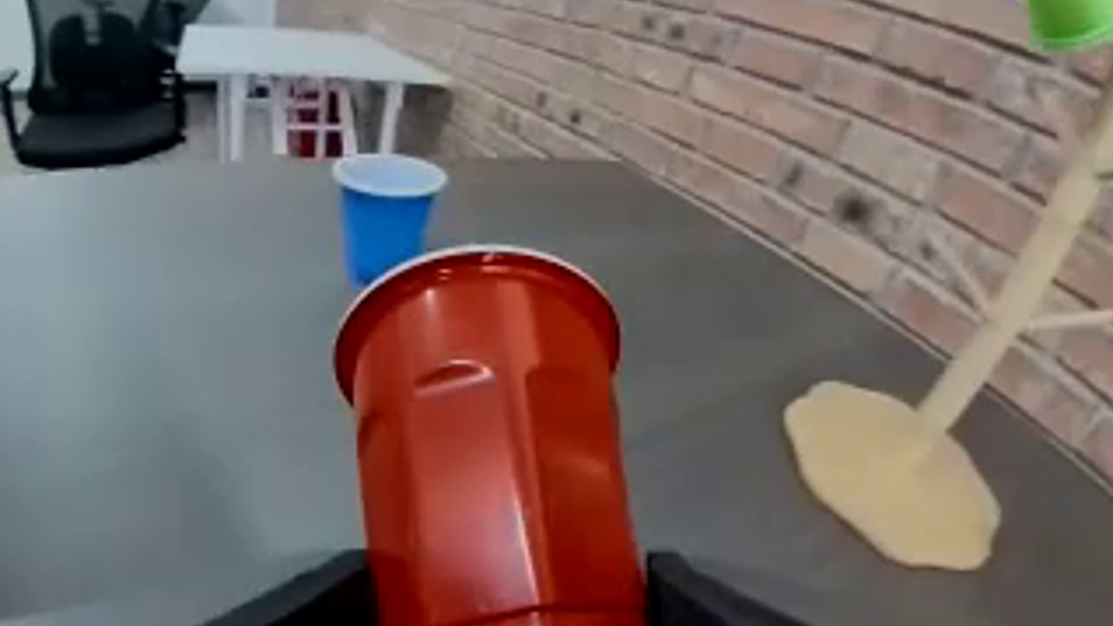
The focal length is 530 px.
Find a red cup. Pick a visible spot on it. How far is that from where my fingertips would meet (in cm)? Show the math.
Where the fingertips would meet: pixel (477, 549), depth ≈ 10.7 cm
Red cup: pixel (491, 449), depth ≈ 8.7 cm
Ahead = object depth − fingertip depth = 8.7 − 10.7 = -2.0 cm
Right of the fingertips ≈ 0.4 cm
Down from the fingertips ≈ -2.8 cm
Distance = √(ahead² + right² + down²) = √((-2.0)² + 0.4² + (-2.8)²) = 3.5 cm
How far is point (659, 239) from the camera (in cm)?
56.2
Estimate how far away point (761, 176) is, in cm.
62.5
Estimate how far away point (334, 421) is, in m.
0.262
